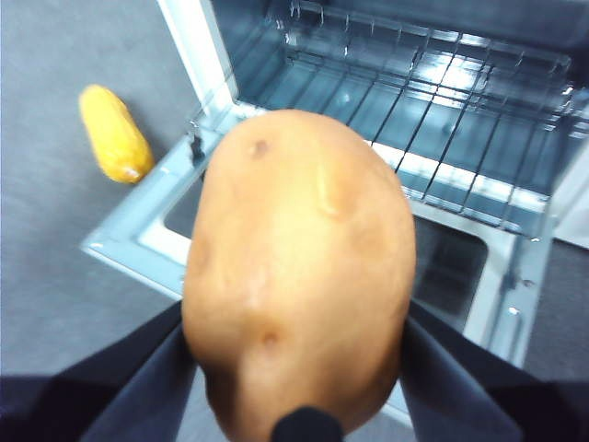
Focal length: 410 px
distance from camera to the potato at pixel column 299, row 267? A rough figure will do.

The camera is 3 in from the potato at pixel column 299, row 267.

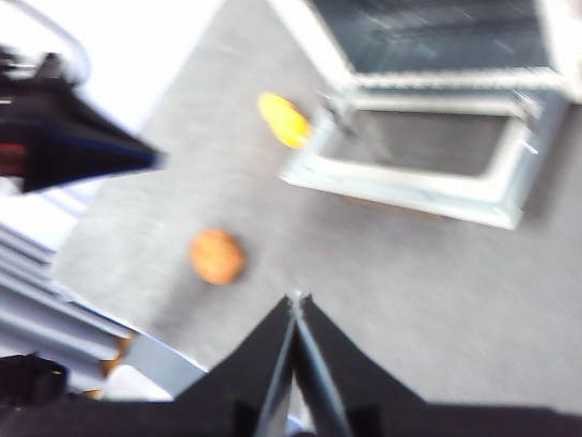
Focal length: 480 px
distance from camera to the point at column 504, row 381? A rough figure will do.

The camera is 16 in from the point at column 504, row 381.

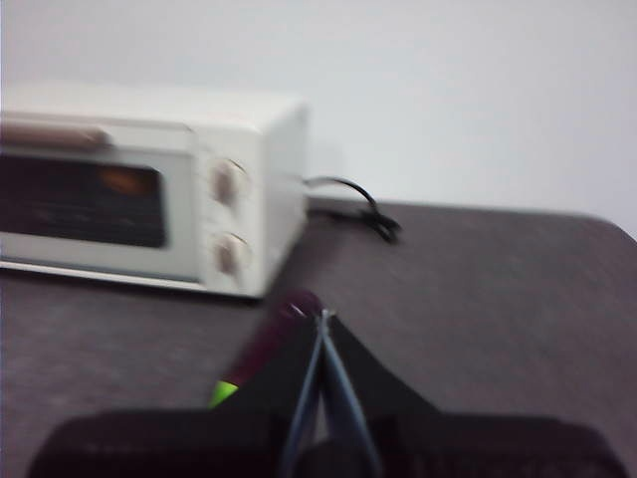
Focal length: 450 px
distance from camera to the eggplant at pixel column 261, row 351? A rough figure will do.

The camera is 15 in from the eggplant at pixel column 261, row 351.

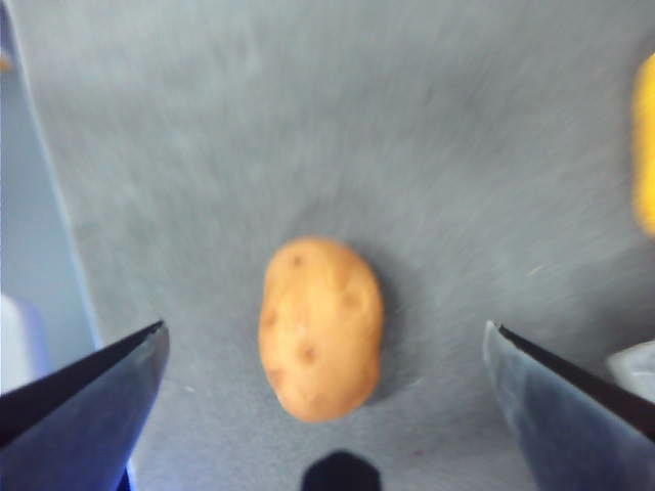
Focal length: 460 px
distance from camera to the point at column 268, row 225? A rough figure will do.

The camera is 11 in from the point at column 268, row 225.

